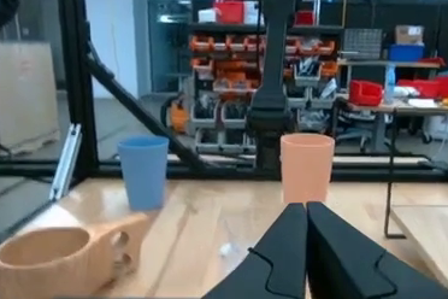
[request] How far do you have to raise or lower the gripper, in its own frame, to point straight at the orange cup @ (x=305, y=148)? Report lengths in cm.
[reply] It's 12 centimetres down.
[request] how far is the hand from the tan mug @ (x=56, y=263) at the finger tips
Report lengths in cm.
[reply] I'd put it at 32 centimetres.
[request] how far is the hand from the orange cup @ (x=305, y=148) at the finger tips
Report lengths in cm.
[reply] I'd put it at 41 centimetres.
